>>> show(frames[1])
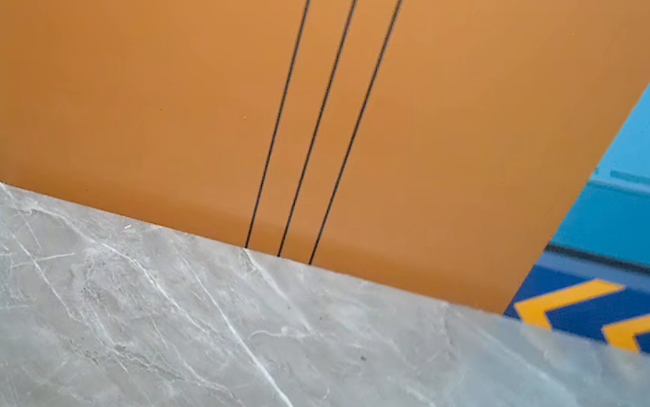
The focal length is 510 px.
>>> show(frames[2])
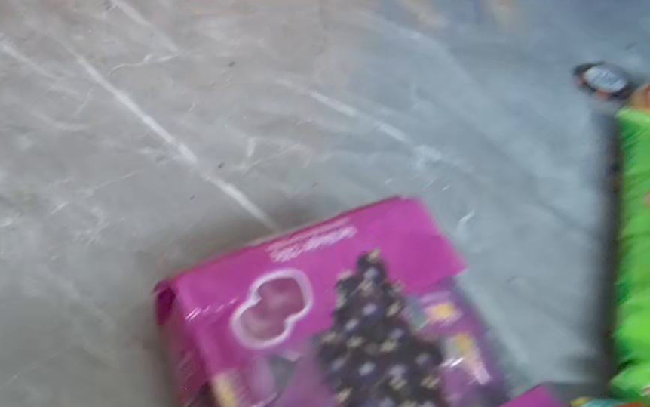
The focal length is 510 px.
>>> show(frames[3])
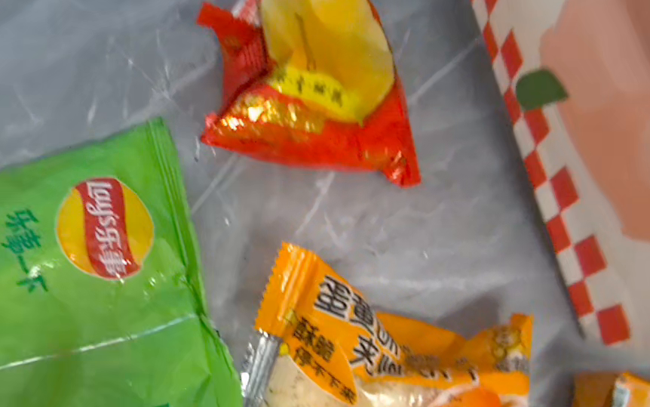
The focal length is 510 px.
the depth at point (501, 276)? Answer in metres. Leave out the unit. 0.225
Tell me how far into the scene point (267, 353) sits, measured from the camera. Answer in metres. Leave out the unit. 0.186
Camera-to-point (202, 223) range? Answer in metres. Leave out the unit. 0.208
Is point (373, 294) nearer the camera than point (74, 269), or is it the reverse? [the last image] point (74, 269)
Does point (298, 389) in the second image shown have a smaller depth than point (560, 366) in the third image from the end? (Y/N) Y.
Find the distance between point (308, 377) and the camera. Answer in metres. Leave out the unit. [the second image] 0.212
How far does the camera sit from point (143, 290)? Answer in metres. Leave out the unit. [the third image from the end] 0.460
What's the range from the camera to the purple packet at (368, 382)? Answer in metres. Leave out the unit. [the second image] 0.219
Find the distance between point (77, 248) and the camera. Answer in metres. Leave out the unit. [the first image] 0.474
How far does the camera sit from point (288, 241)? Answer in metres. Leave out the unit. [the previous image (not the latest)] 0.240
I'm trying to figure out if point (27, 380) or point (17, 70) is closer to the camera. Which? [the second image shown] point (27, 380)
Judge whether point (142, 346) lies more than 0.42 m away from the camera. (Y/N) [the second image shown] N.
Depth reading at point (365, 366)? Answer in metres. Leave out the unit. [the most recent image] 0.181
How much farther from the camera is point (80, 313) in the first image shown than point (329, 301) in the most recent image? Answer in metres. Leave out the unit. 0.227
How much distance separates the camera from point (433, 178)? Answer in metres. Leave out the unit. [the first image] 0.557
